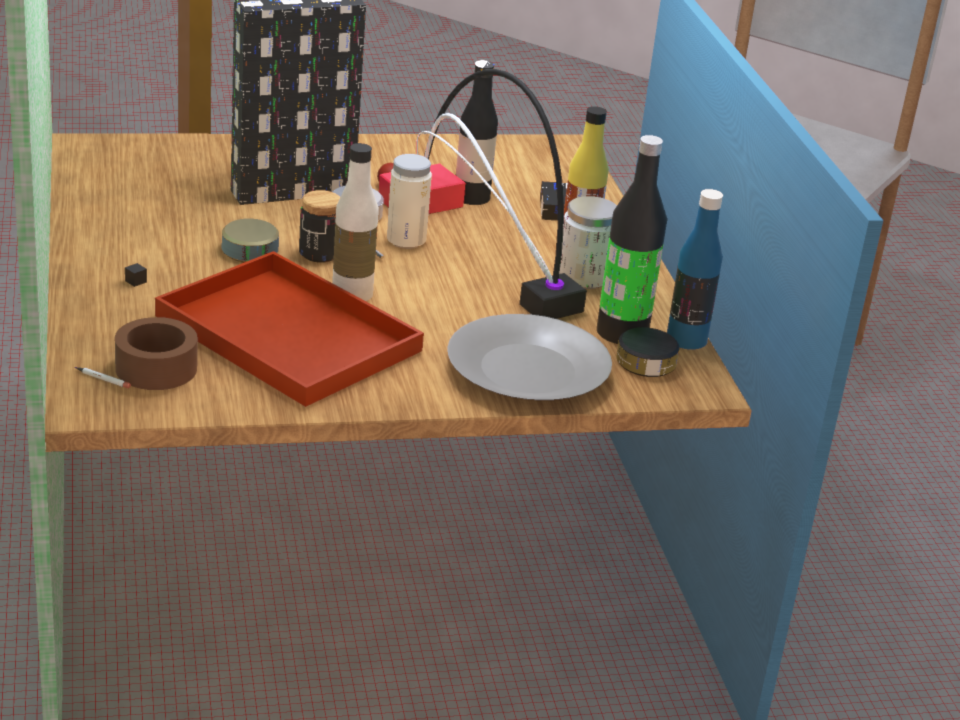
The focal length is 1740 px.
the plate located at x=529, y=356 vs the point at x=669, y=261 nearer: The plate located at x=529, y=356.
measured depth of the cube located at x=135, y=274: 2.48 meters.
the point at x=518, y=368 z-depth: 2.38 meters.
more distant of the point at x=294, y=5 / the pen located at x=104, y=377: The point at x=294, y=5.
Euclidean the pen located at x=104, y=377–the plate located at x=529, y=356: 0.58 meters.
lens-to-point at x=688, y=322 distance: 2.46 meters.
